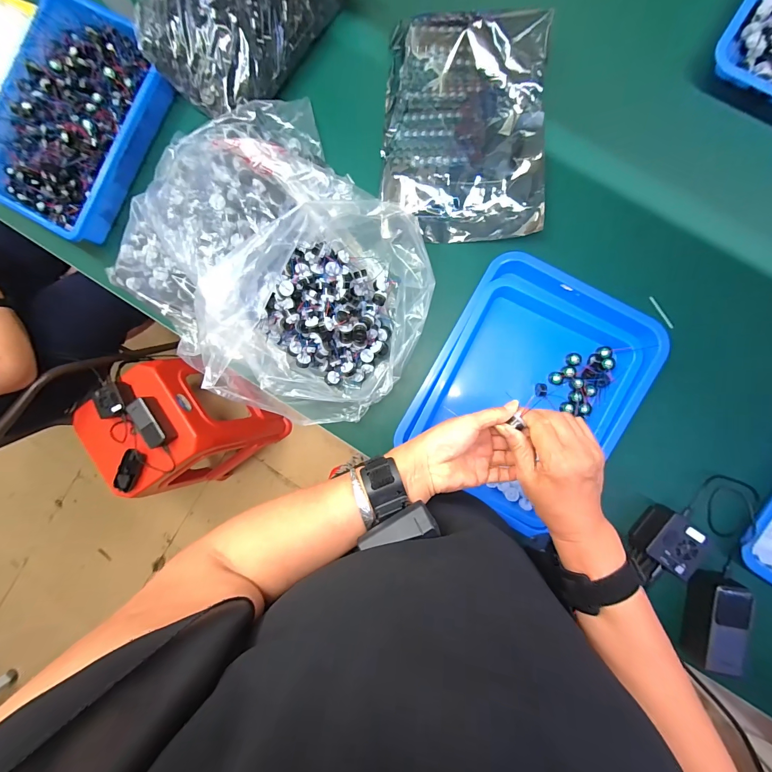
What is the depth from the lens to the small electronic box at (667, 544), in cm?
51.1
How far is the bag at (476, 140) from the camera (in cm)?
52.9
